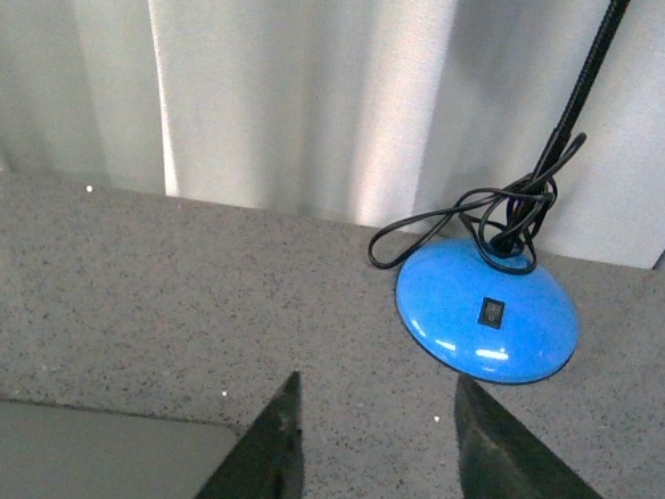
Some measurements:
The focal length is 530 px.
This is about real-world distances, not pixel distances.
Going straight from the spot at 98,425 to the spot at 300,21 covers 308 millimetres.
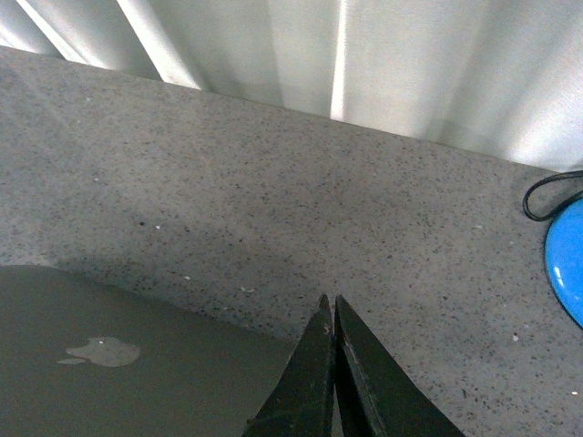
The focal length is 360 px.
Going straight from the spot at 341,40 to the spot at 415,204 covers 145 millimetres.
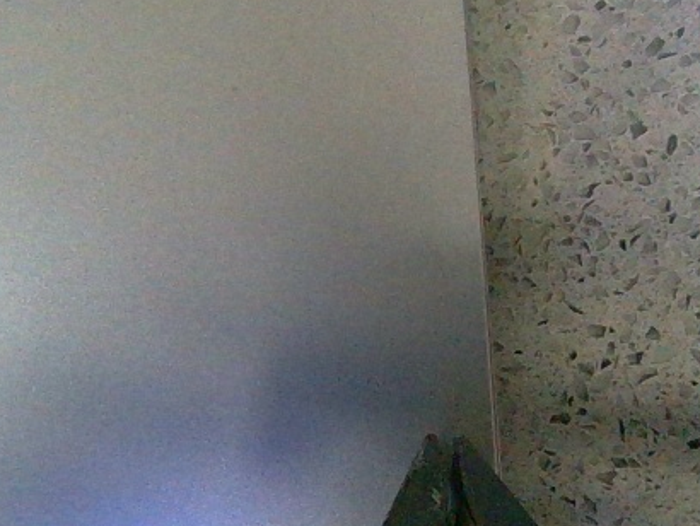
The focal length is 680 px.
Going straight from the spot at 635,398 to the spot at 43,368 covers 101 millimetres.
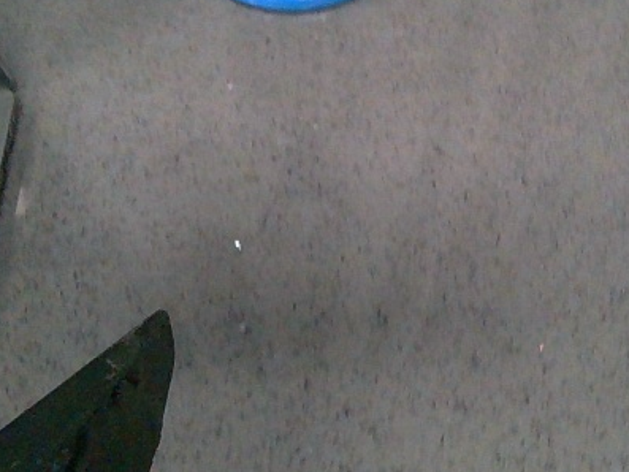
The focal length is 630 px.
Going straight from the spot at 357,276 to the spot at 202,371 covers 84 millimetres.
